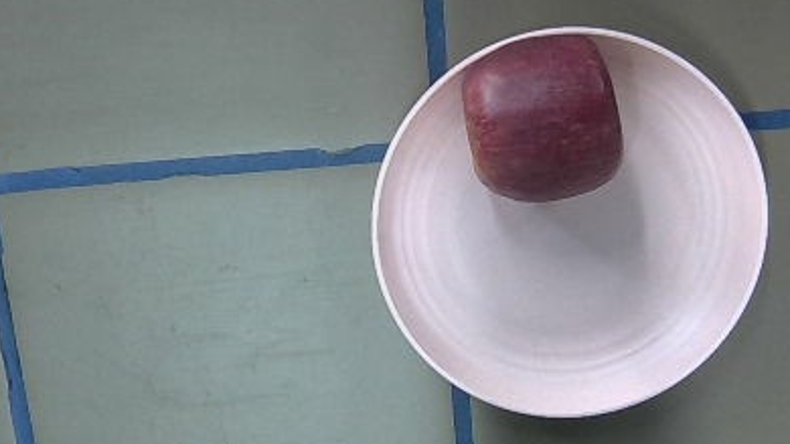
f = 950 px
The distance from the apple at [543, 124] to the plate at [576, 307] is 130 mm.
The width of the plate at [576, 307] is 195 mm.
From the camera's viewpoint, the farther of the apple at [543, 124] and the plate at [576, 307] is the plate.
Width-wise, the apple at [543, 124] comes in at 64 mm.
